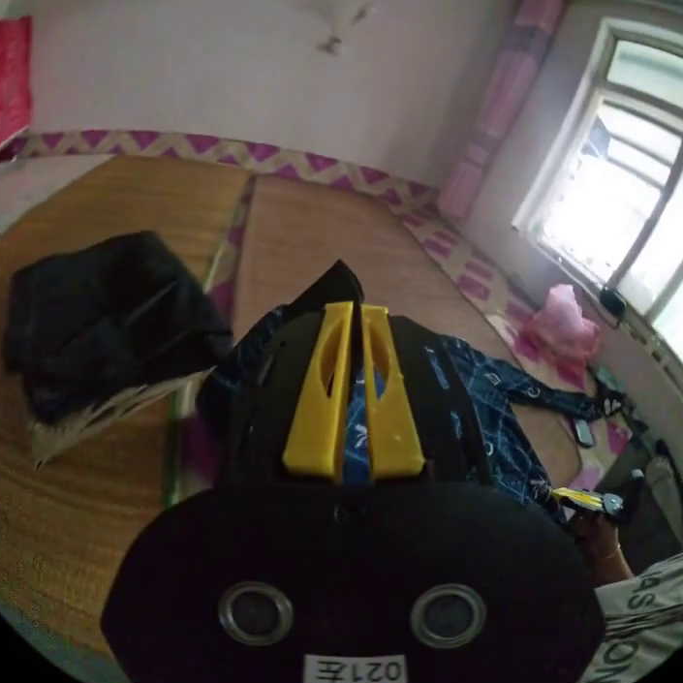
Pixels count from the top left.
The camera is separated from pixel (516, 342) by 4 feet.
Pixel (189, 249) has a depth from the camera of 3 feet.
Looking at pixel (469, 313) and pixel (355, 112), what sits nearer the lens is pixel (469, 313).
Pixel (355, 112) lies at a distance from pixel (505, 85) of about 4 feet.
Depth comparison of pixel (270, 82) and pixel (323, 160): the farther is pixel (323, 160).
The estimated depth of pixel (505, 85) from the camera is 4 feet.
